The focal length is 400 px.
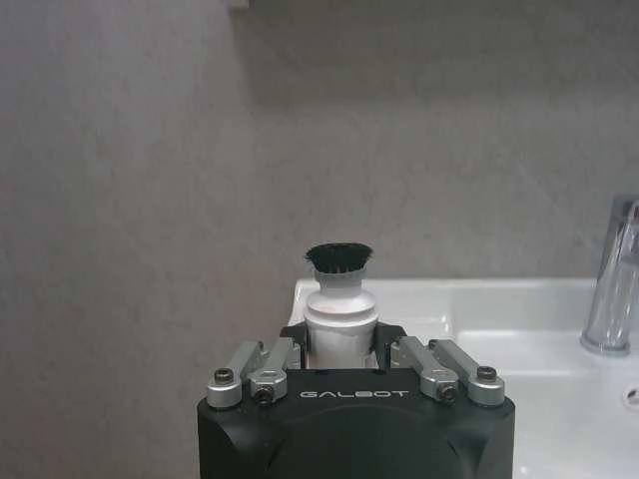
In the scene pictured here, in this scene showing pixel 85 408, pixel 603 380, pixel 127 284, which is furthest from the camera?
pixel 85 408

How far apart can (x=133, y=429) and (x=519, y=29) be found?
31.06 inches

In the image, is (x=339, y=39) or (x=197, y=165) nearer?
(x=339, y=39)

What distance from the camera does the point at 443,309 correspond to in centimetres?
50.9

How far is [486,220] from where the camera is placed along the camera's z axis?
1.670ft

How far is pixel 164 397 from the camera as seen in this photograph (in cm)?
61.9

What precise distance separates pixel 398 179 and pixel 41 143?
0.480 metres

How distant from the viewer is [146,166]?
0.522 metres

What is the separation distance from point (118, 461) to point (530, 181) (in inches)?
30.16

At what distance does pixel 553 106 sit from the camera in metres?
0.468

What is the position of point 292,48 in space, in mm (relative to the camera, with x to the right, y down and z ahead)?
(-35, -237, 473)

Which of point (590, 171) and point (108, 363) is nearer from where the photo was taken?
point (590, 171)

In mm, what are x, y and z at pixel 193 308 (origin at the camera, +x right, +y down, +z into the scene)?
(-187, 94, 574)

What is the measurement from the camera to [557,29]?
448mm

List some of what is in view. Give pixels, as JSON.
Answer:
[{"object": "black cap", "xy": [339, 258]}]

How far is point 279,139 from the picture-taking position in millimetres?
500

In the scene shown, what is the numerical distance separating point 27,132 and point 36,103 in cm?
4.2

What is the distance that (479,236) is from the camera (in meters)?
0.515
